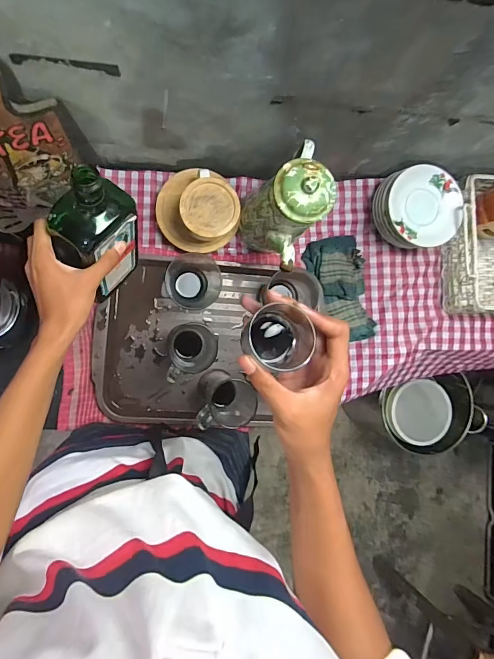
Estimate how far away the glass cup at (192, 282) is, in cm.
67.3
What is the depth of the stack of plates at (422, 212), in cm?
71.8
